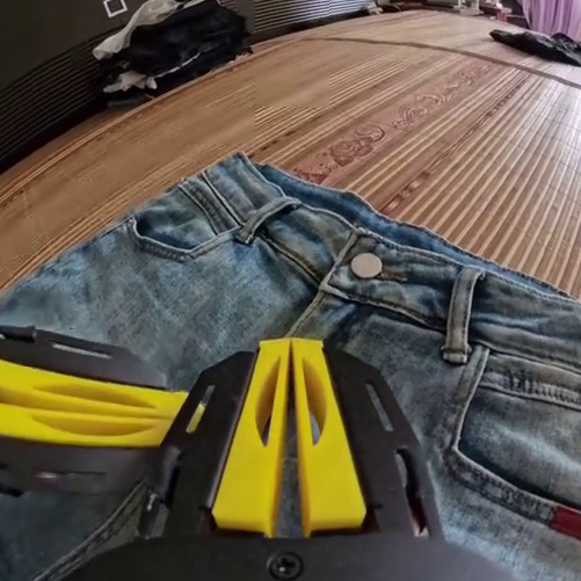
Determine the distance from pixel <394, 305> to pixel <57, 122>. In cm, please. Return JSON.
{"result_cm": 210.5}
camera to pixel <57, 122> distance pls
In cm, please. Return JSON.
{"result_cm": 146.5}
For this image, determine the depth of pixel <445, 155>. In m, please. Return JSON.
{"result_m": 0.472}
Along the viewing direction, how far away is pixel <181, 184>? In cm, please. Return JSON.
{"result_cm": 49.9}
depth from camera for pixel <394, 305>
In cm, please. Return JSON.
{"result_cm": 29.2}
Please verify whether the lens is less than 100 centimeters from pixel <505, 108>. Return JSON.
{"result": true}
